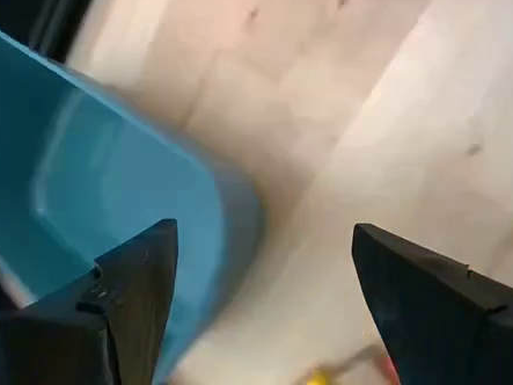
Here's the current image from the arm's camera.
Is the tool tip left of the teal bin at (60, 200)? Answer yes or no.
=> No
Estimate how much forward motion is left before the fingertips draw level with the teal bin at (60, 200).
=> About 170 mm
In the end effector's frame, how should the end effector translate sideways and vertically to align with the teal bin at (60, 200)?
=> 147 mm left / 58 mm down
